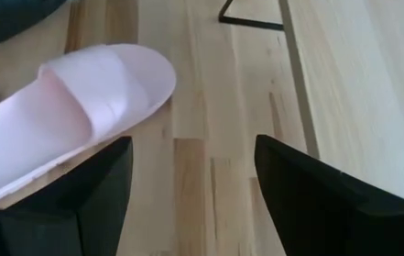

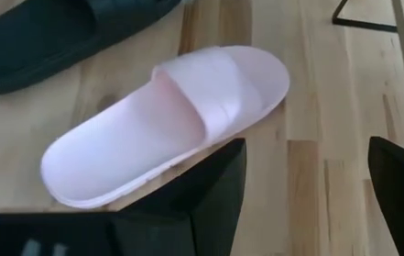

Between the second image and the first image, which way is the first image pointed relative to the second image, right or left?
right
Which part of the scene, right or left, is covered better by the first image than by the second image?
right
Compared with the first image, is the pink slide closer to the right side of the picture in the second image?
yes
